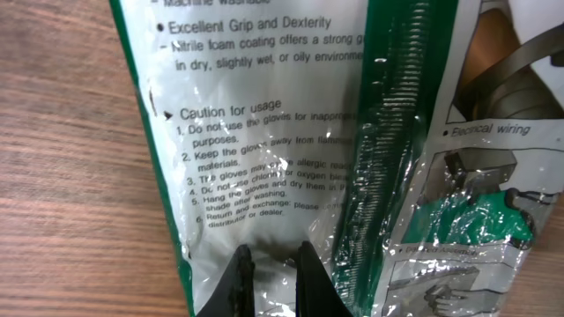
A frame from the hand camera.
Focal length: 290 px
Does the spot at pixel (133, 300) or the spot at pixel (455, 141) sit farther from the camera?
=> The spot at pixel (133, 300).
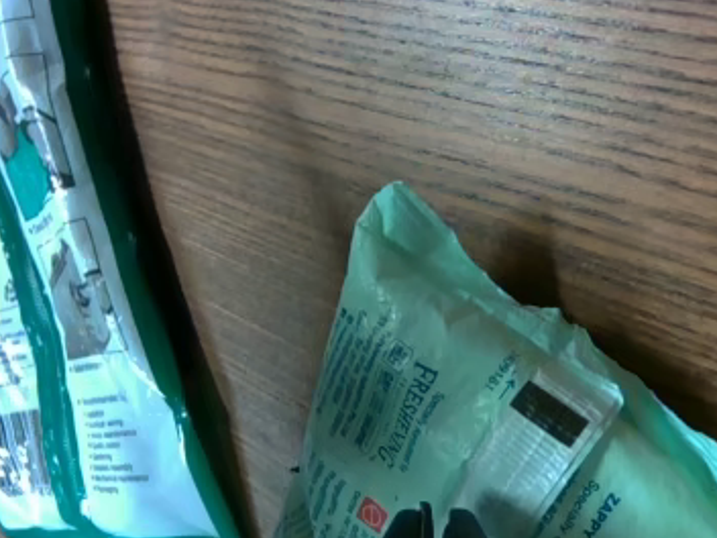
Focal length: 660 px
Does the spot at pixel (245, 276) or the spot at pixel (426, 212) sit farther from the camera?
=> The spot at pixel (245, 276).
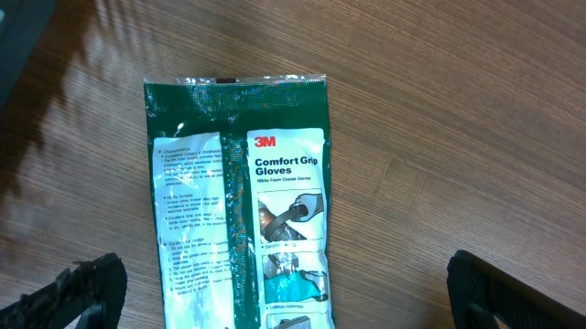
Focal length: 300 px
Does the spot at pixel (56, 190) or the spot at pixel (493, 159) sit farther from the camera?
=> The spot at pixel (493, 159).
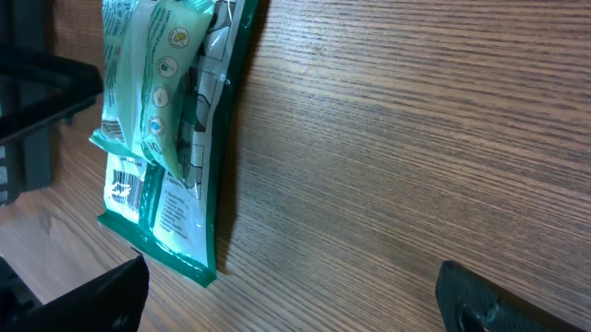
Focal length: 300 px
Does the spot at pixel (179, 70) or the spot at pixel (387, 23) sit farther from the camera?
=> The spot at pixel (179, 70).
